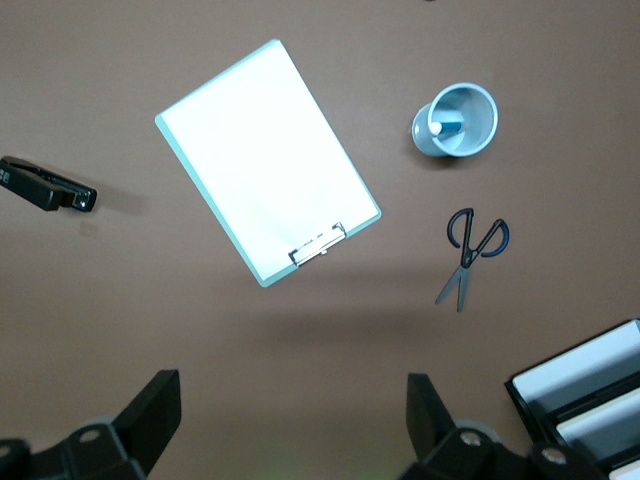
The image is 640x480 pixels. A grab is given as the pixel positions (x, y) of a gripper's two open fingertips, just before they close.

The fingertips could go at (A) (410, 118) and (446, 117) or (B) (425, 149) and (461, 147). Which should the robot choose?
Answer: A

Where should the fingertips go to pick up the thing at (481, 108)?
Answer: [[416, 129], [477, 160]]

